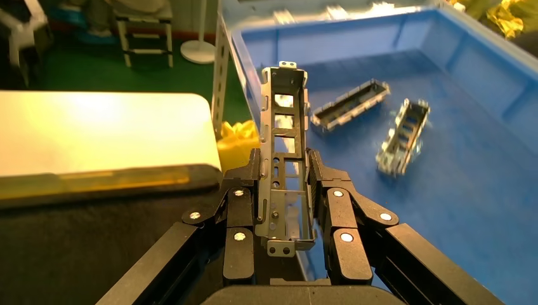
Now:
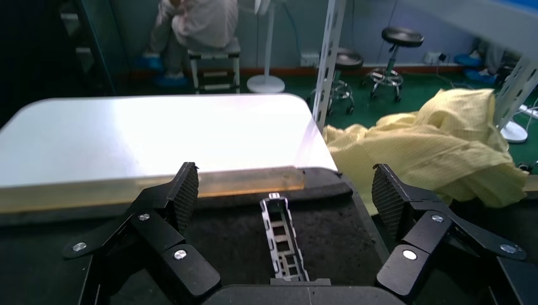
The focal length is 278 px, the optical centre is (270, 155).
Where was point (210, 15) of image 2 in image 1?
out of view
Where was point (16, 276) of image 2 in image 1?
out of view
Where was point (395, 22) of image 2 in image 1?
out of view
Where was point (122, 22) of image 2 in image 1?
out of view
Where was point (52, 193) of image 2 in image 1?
out of view
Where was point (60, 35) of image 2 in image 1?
out of view
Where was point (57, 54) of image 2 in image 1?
out of view
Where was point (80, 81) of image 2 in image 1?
out of view
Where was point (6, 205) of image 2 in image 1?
out of view
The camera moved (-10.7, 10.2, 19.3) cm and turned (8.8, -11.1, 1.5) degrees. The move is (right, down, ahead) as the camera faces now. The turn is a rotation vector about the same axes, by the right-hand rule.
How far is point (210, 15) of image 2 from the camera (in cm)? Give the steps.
Same point in image 1: out of view, so can't triangulate
Depth ≈ 177.3 cm
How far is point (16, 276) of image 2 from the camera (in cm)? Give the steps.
Same point in image 1: out of view, so can't triangulate
Depth ≈ 28.0 cm
